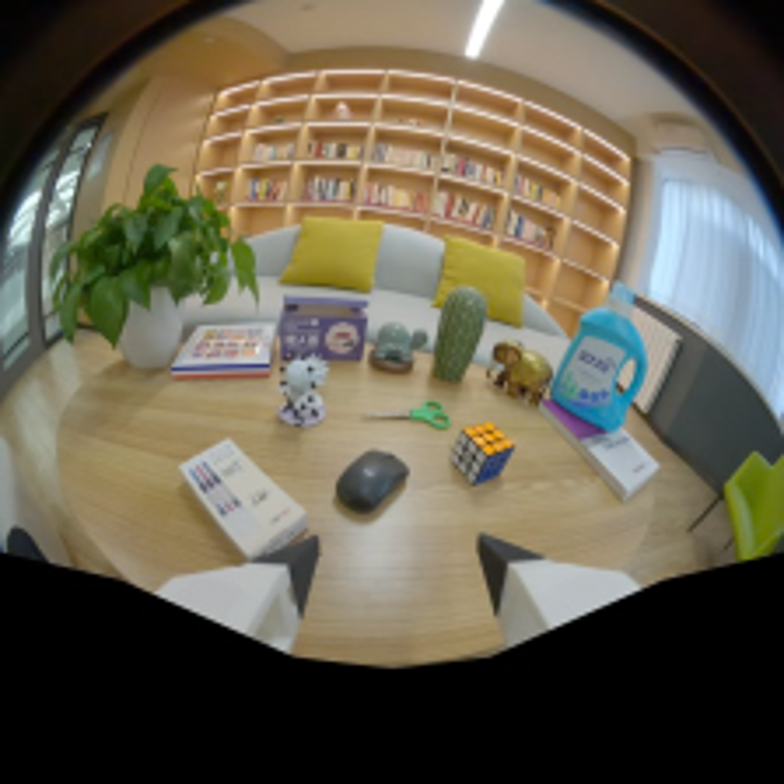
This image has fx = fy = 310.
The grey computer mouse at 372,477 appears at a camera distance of 31.0 centimetres.
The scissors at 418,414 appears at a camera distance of 46.8 centimetres.
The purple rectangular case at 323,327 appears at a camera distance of 53.5 centimetres.
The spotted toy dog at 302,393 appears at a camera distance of 37.5 centimetres.
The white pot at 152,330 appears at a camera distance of 39.7 centimetres.
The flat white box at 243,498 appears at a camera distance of 26.1 centimetres.
